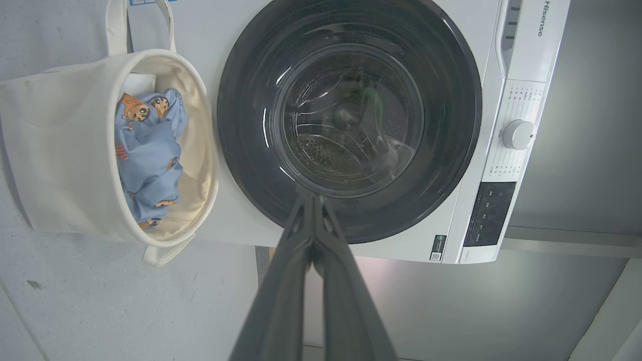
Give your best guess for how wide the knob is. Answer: approx. 5.4 cm
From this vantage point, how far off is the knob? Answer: approx. 45.0 cm
